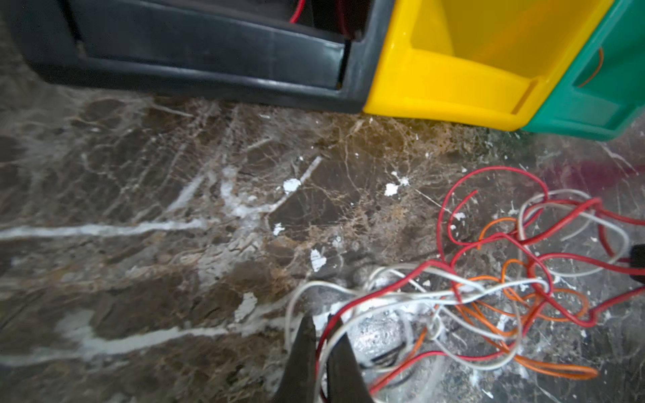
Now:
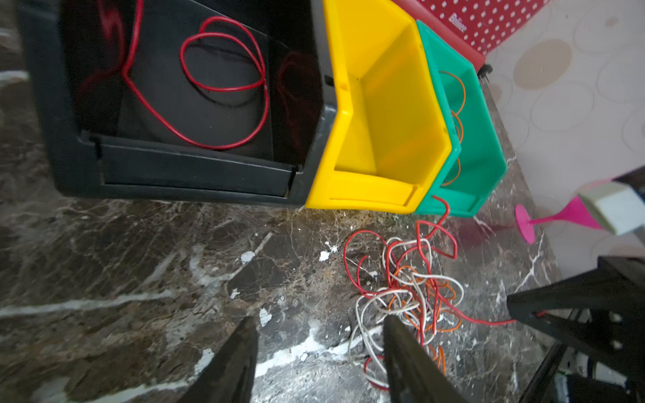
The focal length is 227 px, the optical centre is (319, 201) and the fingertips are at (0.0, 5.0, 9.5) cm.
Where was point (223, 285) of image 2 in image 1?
[264, 218]
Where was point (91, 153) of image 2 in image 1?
[54, 7]
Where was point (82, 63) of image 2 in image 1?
out of view
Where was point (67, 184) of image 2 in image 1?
[38, 58]
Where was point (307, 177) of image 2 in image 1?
[369, 53]
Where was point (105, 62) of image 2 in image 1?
out of view
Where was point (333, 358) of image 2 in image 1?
[408, 318]
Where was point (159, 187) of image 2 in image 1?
[160, 67]
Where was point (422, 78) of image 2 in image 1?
out of view
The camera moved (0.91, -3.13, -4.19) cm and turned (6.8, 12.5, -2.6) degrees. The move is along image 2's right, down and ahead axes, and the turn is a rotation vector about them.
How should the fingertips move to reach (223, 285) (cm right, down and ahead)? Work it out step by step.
In image 1: (264, 218)
Lens distortion: small, but non-square pixels can throw off triangulation
Estimated depth ≈ 14.5 cm
Right of the camera ≈ -6.1 cm
Down from the camera ≈ 5.0 cm
Offset = (right, down, depth) − fingertips = (-6.1, 5.0, 14.5) − (0.0, 5.0, 9.5) = (-6.1, 0.0, 5.0) cm
Between the fingers? no
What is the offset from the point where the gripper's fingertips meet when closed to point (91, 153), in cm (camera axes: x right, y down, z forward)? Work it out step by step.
In image 1: (54, 7)
Lens distortion: small
Without the rotation = (54, 7) rotated by (-6.8, -12.5, 2.6) degrees = (-47, -20)
Shift in y = -20 − 153 = -173 px
Pixels from centre = -20 − 201 = -221 px
Depth = (focal length × move down − pixels from centre × move ahead) ÷ shift = (227 × (-3.13) − (-221) × (-4.19)) ÷ (-173) = (-710.51 − 925.99) ÷ (-173) = -1636.5 ÷ (-173) = 9.5 cm
Right of the camera = (x − centre x) × depth ÷ focal length = (91 − 319) × 9.5 ÷ 227 = -9.5 cm
Down from the camera = (y − centre y) × depth ÷ focal length = (153 − 201) × 9.5 ÷ 227 = -2.0 cm
Offset = (right, down, depth) − fingertips = (-9.5, -2.0, 9.5) − (0.0, 5.0, 9.5) = (-9.5, -7.0, 0.0) cm
Between the fingers? no
